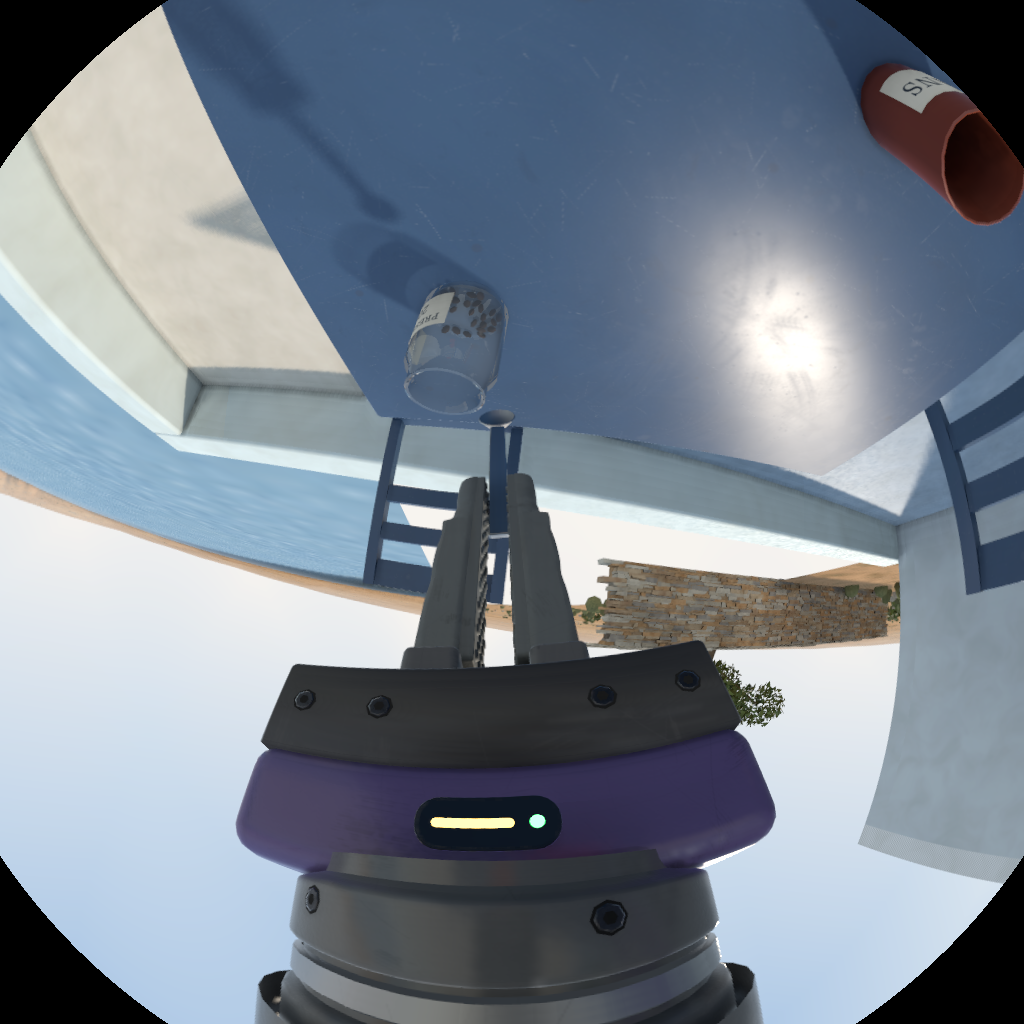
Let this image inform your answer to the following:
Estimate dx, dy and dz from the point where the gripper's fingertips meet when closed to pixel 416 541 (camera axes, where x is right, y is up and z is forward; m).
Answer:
(-0.263, -0.092, 0.856)

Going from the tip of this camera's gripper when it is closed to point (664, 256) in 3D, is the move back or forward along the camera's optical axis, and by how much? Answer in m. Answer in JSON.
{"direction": "forward", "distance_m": 0.037}

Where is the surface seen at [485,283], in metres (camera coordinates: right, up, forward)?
(-0.021, 0.182, 0.257)

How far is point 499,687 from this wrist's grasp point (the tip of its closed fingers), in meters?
0.117

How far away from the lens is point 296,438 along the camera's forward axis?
5.472 ft

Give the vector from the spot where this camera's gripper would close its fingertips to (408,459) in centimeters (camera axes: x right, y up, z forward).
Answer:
(-49.2, 24.4, 156.3)

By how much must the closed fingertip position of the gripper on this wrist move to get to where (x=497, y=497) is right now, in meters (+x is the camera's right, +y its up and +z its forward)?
(0.000, -0.002, 0.002)

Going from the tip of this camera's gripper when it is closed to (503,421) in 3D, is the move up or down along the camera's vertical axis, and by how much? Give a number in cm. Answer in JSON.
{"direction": "up", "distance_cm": 5.0}

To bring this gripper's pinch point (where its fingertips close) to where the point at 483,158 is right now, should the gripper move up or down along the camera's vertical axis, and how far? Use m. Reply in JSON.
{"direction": "up", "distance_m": 0.203}

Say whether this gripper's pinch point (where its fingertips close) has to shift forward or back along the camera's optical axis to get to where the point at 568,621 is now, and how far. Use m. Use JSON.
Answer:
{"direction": "back", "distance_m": 0.085}

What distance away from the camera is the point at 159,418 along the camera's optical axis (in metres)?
1.339

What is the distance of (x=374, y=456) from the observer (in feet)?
5.605

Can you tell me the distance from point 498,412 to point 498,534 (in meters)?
0.118

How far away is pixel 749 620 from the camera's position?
612.6cm

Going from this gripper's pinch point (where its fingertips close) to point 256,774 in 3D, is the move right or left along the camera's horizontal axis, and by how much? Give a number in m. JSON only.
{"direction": "left", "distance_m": 0.034}

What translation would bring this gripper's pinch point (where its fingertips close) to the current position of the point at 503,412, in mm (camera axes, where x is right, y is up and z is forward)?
(1, 57, 73)

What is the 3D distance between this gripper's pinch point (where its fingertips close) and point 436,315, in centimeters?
16.0

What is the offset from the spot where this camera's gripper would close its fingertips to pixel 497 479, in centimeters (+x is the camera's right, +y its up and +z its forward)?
(-0.1, 0.7, 1.3)
